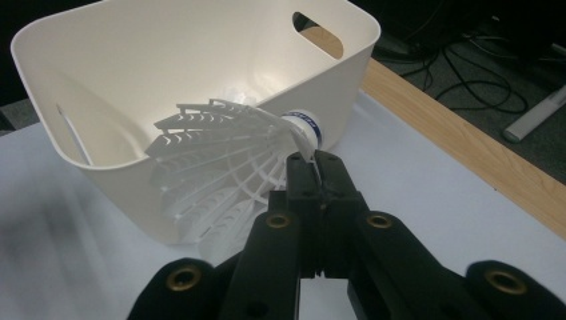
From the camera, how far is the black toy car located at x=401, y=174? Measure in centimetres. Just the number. no black toy car in view
